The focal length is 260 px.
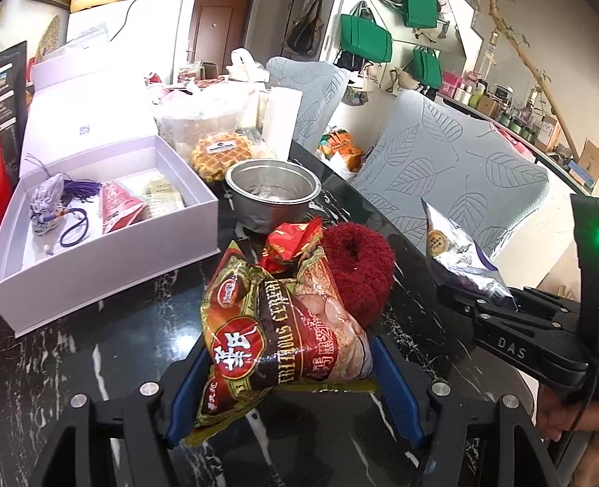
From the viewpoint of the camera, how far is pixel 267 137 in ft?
1.327

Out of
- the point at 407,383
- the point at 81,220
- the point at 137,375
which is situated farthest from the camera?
the point at 81,220

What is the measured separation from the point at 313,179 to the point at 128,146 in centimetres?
26.4

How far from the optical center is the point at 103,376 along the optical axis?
0.125m

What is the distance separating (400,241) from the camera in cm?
32.8

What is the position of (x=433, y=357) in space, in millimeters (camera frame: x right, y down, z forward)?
(121, 98, 196)

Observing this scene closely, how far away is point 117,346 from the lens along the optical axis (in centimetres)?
14.6

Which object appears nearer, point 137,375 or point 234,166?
point 137,375

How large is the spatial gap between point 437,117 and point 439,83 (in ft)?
6.726

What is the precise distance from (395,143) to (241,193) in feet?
1.672

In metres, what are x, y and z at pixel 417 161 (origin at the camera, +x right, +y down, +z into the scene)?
(0.274, -0.195, 0.551)

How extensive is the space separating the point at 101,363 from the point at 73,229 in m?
0.176

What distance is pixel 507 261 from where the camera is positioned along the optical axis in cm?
114.2

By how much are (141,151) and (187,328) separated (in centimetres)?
28.3

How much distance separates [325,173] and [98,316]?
1.285 feet

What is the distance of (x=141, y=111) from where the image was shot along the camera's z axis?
1.027ft

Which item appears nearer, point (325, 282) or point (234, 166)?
point (325, 282)

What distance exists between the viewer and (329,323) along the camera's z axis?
87 mm

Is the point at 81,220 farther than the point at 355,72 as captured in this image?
No

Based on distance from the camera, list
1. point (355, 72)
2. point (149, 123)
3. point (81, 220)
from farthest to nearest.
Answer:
point (355, 72)
point (149, 123)
point (81, 220)

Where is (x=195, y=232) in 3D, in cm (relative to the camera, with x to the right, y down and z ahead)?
(-8.8, -1.0, 21.0)

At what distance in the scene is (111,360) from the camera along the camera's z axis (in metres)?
0.136

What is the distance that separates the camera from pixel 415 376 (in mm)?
77
